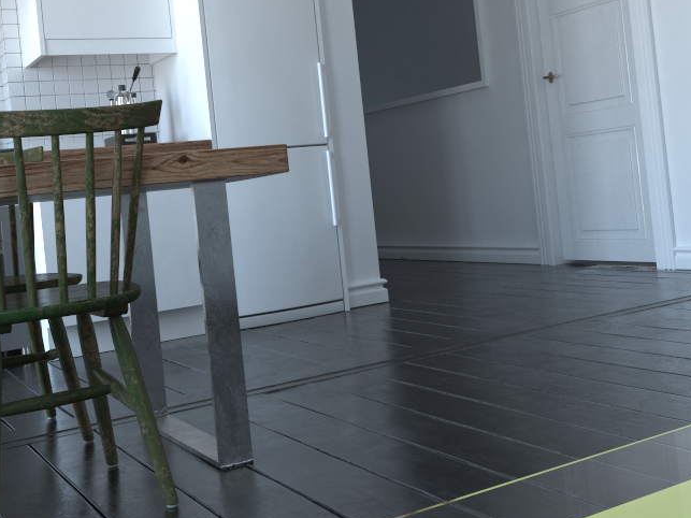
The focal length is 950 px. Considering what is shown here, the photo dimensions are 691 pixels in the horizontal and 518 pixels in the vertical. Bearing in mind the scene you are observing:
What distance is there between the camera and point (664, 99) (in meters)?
4.83

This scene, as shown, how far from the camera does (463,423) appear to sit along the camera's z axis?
237 cm

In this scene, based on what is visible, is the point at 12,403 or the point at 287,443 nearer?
the point at 12,403

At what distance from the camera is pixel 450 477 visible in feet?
6.47

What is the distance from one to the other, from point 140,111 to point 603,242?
13.2 feet

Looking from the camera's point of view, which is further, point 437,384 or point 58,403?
point 437,384

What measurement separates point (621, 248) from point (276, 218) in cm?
208

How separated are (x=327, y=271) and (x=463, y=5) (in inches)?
97.4

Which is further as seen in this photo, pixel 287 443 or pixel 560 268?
pixel 560 268

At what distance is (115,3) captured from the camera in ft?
14.3

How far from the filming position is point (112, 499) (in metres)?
2.07

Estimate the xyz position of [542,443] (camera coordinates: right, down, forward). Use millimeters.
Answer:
(436, 405, 2142)

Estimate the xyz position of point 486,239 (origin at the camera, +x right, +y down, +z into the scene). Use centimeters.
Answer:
(93, -13, 629)

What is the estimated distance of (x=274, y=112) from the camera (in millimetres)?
4403

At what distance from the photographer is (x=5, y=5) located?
449 centimetres

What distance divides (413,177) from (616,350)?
13.2 feet

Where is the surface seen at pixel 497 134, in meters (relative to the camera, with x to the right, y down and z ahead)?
(0.98, -0.80, 6.04)

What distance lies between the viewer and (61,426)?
9.13 feet

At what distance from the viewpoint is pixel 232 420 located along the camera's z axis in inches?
87.0

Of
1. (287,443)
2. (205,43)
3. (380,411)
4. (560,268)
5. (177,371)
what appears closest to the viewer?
(287,443)

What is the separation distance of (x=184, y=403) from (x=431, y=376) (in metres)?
0.75

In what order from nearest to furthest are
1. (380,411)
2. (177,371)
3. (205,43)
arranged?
1. (380,411)
2. (177,371)
3. (205,43)

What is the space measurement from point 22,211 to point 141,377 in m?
0.43
